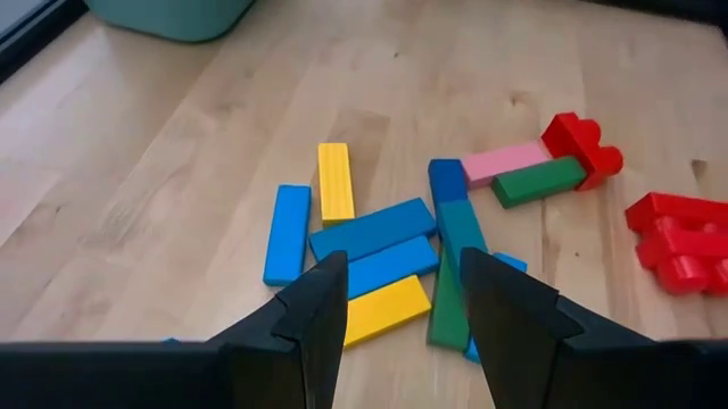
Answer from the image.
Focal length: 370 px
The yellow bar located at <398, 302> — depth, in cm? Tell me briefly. Approximately 23.6 cm.
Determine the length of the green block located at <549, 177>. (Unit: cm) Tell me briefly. around 7.6 cm
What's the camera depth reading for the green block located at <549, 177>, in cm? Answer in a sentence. Its depth is about 29.6 cm.
